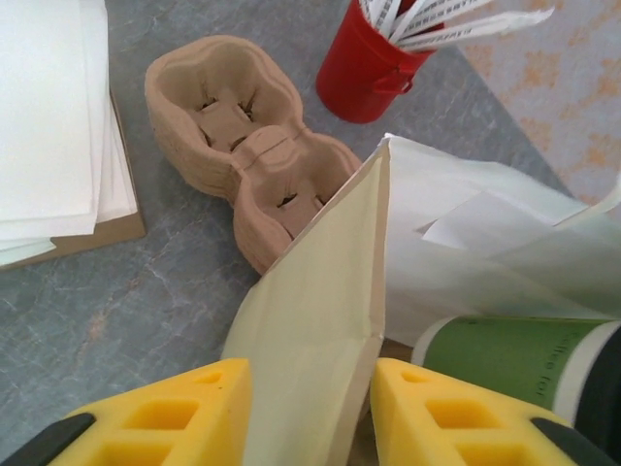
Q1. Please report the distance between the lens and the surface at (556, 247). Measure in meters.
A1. That's 0.148 m.

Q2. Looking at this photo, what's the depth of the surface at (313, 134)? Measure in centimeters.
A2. Close to 30.1 cm.

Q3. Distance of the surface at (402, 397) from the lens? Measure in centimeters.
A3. Roughly 7.0 cm from the viewpoint.

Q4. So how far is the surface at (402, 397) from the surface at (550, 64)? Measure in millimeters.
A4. Around 599 mm, point to point.

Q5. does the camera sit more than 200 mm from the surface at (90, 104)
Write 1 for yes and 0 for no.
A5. 1

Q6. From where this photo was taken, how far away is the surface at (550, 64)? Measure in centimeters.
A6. I'd say 51.1 cm.

